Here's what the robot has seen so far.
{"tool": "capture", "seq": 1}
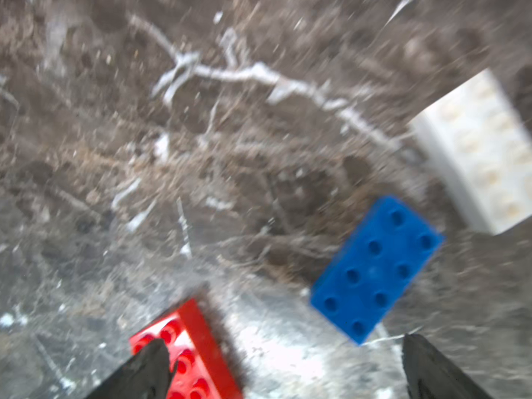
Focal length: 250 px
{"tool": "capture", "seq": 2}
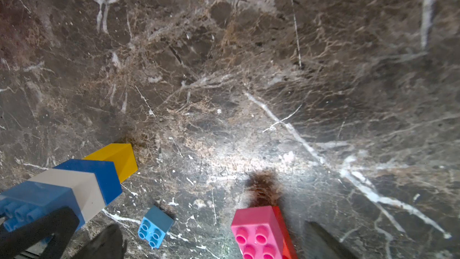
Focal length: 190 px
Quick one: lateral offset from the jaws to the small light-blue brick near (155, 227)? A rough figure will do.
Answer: Best guess: 7 cm to the left.
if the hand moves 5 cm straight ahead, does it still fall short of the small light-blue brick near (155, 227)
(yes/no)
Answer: yes
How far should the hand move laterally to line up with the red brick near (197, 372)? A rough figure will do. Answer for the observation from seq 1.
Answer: I'd say 5 cm to the left.
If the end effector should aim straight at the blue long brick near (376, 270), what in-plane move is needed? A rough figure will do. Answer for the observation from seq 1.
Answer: Slide 4 cm to the right and 1 cm up.
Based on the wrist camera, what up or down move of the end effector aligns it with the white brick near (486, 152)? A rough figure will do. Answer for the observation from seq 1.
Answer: Nudge it 6 cm up.
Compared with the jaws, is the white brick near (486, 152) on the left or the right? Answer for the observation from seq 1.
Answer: Right, no doubt.
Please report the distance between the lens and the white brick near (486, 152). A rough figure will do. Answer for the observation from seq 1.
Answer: 11 cm or so.
